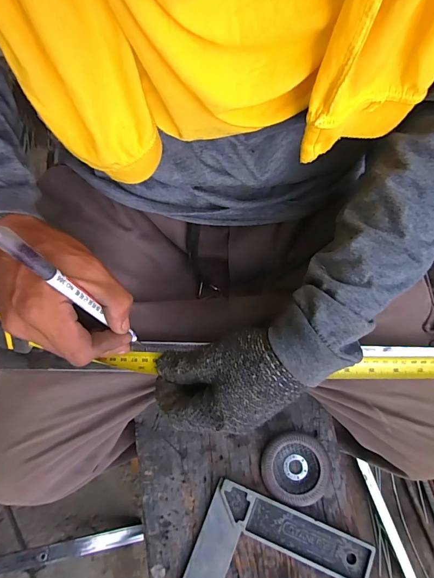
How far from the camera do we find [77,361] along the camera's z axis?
0.255 metres

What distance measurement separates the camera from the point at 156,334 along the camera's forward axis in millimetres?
344

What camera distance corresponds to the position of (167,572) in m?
0.383

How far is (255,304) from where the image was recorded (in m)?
0.362

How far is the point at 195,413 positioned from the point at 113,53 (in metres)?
0.255

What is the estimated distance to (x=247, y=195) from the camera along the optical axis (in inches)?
13.89

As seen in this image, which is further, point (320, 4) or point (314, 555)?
point (314, 555)

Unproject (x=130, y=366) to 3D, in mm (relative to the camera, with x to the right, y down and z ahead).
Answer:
(-83, 74, 326)

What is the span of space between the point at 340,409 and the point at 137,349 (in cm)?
23.4

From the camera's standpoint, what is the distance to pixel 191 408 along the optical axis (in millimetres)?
287

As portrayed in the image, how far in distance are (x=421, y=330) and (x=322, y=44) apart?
0.977ft

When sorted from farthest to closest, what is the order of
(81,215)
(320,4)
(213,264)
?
(213,264) → (81,215) → (320,4)

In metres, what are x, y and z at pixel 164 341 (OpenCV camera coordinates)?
(-0.050, 0.051, 0.332)

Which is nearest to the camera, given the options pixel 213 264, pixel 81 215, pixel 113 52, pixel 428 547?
pixel 113 52

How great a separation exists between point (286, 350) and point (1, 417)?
0.283 m

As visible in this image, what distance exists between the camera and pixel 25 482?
1.082ft

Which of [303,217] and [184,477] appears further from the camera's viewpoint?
[184,477]

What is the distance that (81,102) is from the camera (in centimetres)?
20.9

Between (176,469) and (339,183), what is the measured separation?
15.10 inches

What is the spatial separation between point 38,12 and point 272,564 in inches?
20.30

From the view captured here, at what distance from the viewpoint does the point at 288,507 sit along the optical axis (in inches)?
15.33

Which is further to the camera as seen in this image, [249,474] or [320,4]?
[249,474]

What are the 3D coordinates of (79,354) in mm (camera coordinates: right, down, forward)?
(-101, 49, 253)
